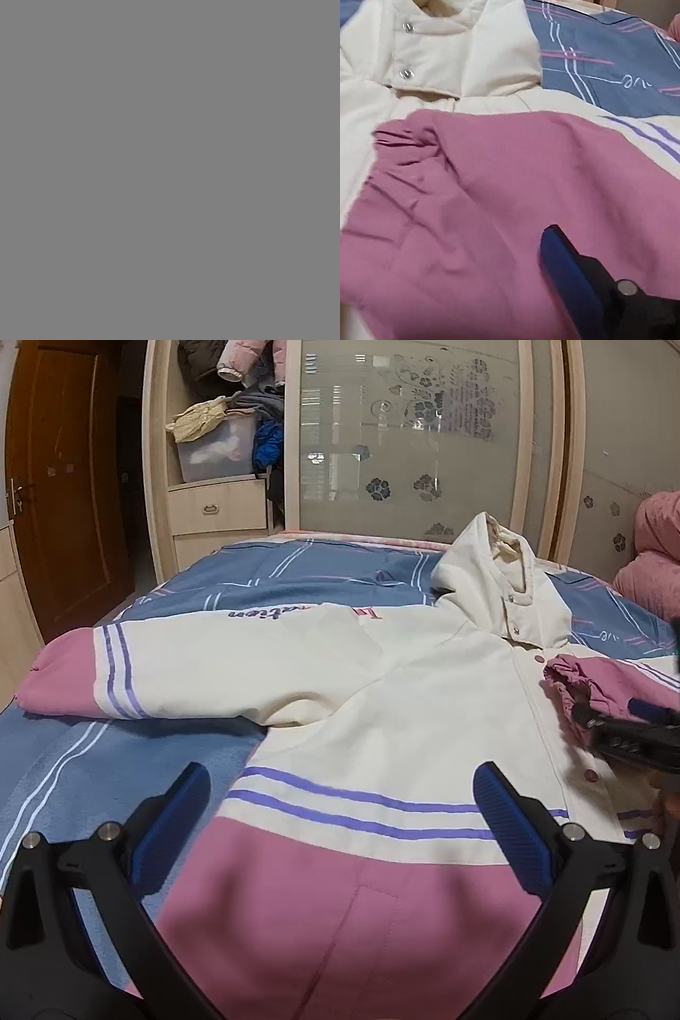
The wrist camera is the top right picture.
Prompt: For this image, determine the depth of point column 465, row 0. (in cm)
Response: 30.9 cm

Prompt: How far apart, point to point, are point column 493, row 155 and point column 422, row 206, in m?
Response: 0.054 m

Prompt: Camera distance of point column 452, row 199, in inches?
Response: 4.7 in

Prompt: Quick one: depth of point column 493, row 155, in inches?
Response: 6.0 in

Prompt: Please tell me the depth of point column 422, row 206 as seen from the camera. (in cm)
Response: 11.0 cm

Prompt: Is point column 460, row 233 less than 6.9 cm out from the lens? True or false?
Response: False

